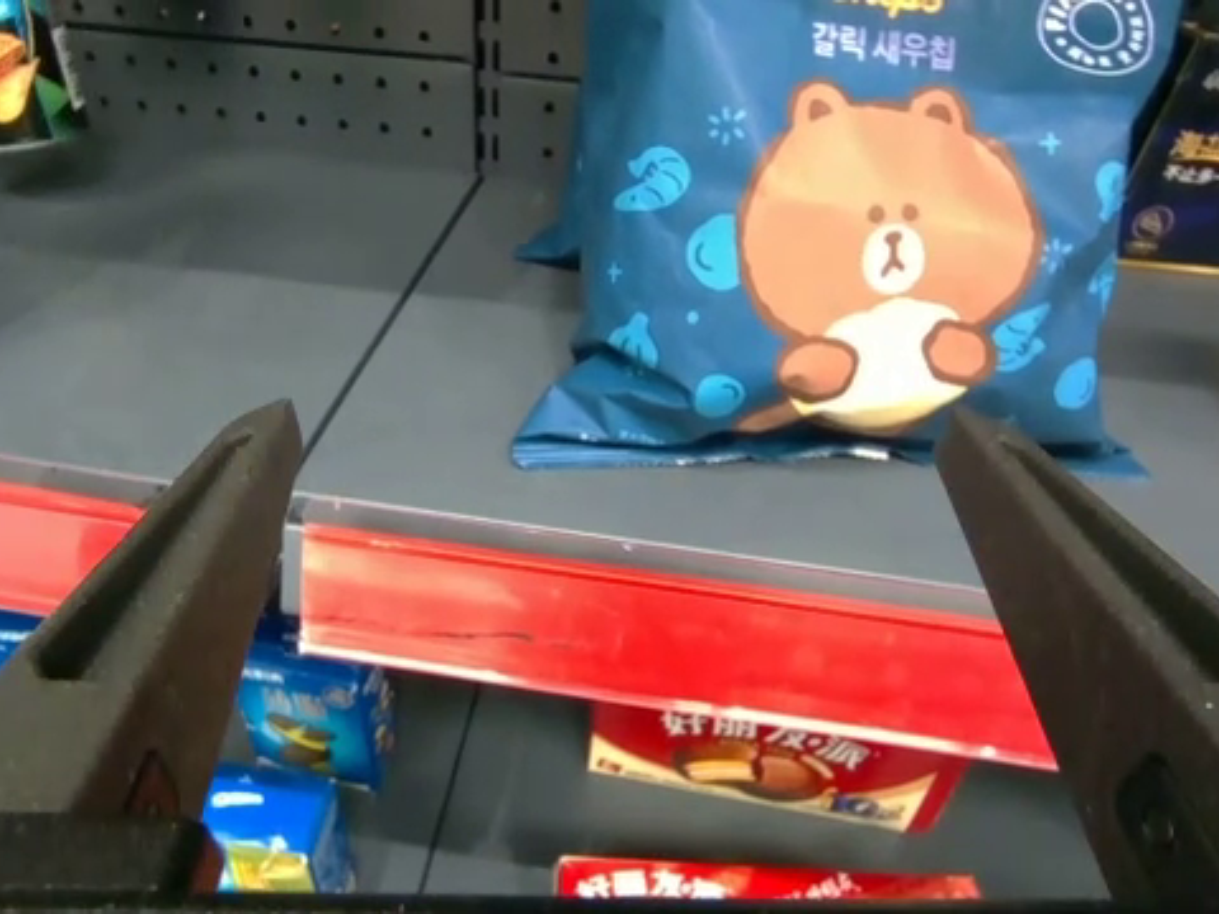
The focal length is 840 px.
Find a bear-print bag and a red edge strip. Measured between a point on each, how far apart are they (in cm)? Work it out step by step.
Bear-print bag: pixel (836, 227), depth ≈ 21.0 cm
Red edge strip: pixel (605, 633), depth ≈ 23.2 cm
Offset in the image plane ≈ 12.2 cm
Depth offset = 23.2 - 21.0 = 2.2 cm
Distance = √(offset in the image plane² + depth offset²) = √(12.2² + 2.2²) = 12.4 cm
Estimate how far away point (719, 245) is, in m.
0.213
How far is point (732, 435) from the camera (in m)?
0.252
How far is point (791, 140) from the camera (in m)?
0.207
